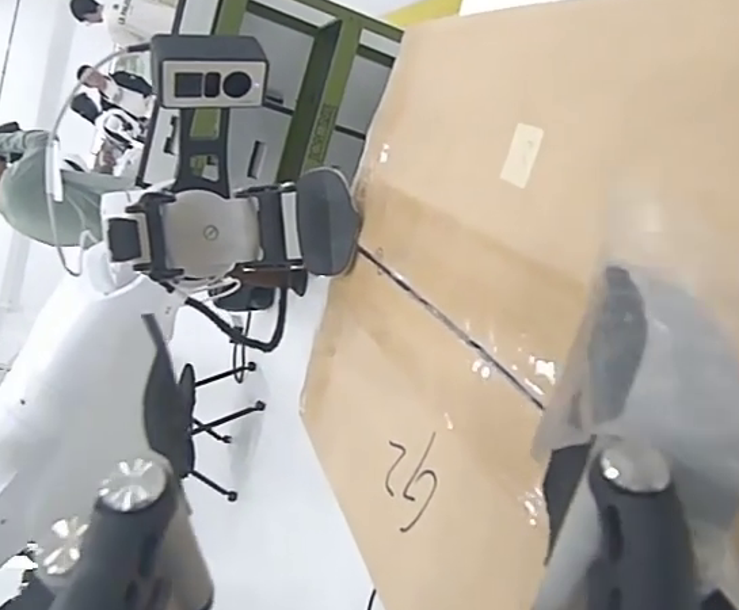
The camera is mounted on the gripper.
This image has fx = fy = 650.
**Question:** how far away is the spot at (250, 407) from the camera in this shot
[a] 325.3 cm [b] 190.6 cm
**Answer:** [a] 325.3 cm

**Question:** Depth estimate for the spot at (637, 67), please.
[a] 17.0 cm [b] 6.4 cm [c] 10.5 cm
**Answer:** [a] 17.0 cm

**Question:** What's the depth of the spot at (40, 500) in this frame?
[a] 25.8 cm [b] 101.2 cm [c] 51.1 cm [d] 13.0 cm
**Answer:** [c] 51.1 cm

**Question:** What depth would a depth sensor at the camera report for the spot at (242, 246)?
[a] 22.0 cm [b] 12.5 cm [c] 38.7 cm [d] 68.1 cm
**Answer:** [c] 38.7 cm

